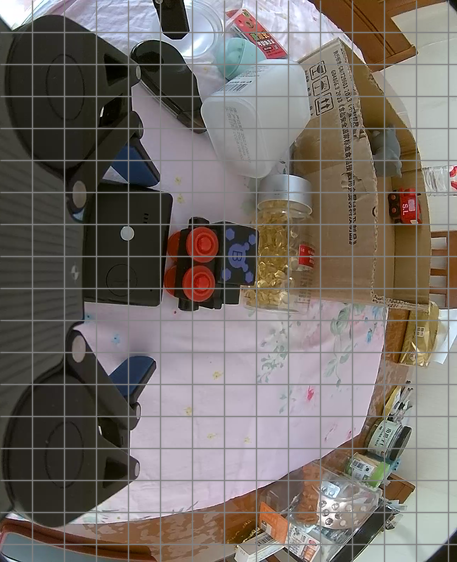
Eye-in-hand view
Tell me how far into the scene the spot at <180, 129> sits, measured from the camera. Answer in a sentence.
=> The camera is separated from the spot at <180, 129> by 15.8 cm.
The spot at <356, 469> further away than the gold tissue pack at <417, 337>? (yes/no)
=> No
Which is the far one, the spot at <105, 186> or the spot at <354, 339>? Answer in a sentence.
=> Checking the spot at <105, 186> against the spot at <354, 339>, the farther from the camera turns out to be the spot at <354, 339>.
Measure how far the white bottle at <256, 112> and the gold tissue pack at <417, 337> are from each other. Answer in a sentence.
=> Measured in 3D, the distance from the white bottle at <256, 112> to the gold tissue pack at <417, 337> is 48.8 cm.
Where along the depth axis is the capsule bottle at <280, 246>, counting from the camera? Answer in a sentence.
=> Relative to the camera, the capsule bottle at <280, 246> sits at a depth of 15.9 cm.
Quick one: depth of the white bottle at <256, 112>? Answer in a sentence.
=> The white bottle at <256, 112> is at a depth of 12.3 cm.
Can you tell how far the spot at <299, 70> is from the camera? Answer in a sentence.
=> The range from the camera to the spot at <299, 70> is 13.9 cm.
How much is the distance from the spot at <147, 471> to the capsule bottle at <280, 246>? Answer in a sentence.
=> The distance of the spot at <147, 471> from the capsule bottle at <280, 246> is about 18.6 cm.
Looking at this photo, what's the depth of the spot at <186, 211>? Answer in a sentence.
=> The z-distance from the camera to the spot at <186, 211> is 16.2 cm.
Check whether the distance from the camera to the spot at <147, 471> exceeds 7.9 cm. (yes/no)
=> Yes
